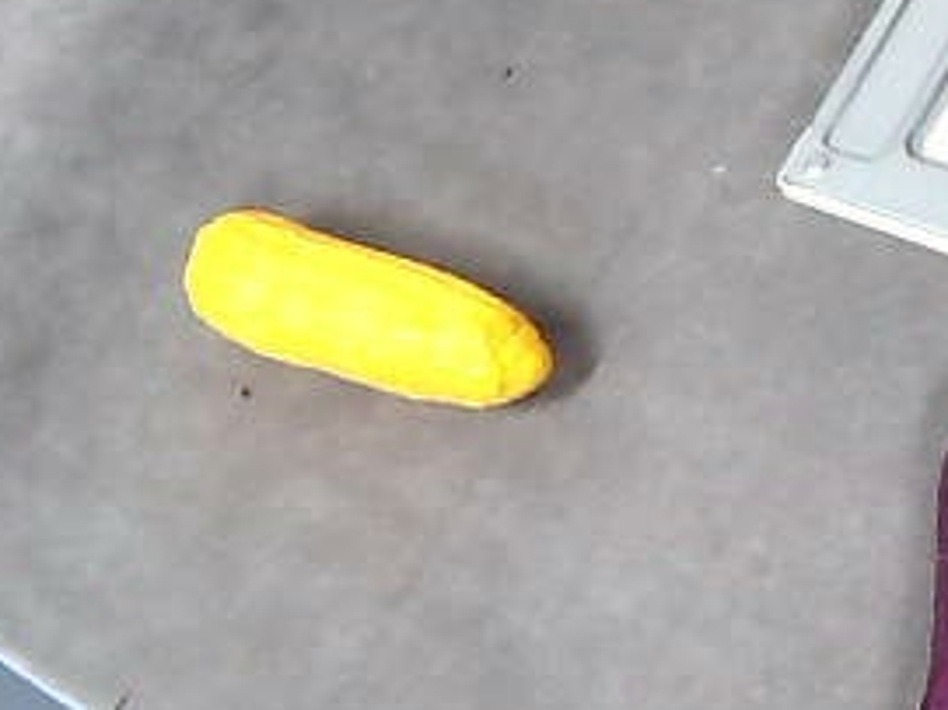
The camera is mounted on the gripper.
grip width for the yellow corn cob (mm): 40
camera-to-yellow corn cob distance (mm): 484
